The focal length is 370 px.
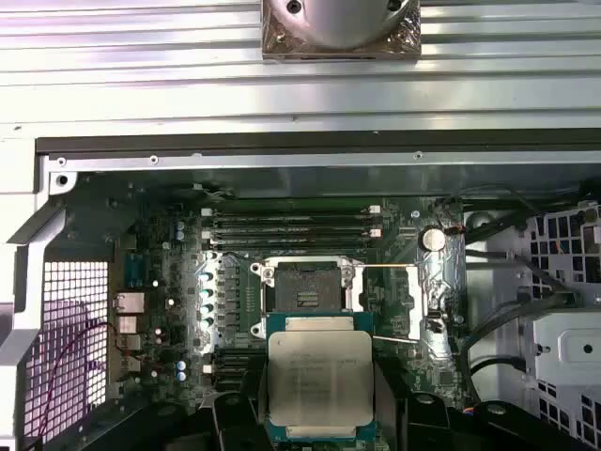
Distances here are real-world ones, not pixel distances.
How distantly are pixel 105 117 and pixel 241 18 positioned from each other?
0.554 ft

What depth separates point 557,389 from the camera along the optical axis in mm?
305

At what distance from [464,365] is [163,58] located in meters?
0.406

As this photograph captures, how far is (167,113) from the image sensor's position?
1.199 feet

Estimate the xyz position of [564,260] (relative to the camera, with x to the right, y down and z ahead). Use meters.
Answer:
(0.214, 0.025, 0.295)

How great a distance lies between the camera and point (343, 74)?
0.369 m

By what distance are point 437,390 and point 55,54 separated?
486 millimetres

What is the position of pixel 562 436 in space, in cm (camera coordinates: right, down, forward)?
(6.7, 5.2, 9.4)

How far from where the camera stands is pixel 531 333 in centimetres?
25.3

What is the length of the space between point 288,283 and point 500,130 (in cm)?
20.6

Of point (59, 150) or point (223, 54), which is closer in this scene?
point (59, 150)

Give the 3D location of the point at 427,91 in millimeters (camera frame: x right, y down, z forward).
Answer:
(127, -135, 363)

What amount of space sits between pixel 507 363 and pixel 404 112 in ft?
0.824

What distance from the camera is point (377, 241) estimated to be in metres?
0.333

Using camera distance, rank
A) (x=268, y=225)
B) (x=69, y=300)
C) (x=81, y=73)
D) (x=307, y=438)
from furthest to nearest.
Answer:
(x=81, y=73) → (x=268, y=225) → (x=69, y=300) → (x=307, y=438)

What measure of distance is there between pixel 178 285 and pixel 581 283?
12.88 inches

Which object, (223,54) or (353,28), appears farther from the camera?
(223,54)

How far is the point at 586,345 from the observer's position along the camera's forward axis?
248mm

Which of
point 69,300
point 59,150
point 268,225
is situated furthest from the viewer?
point 268,225

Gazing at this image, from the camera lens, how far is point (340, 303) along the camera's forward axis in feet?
1.075

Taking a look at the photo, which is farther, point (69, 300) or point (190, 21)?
point (190, 21)

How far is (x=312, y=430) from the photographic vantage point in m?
0.150

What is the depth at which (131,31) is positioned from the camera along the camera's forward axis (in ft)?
1.229
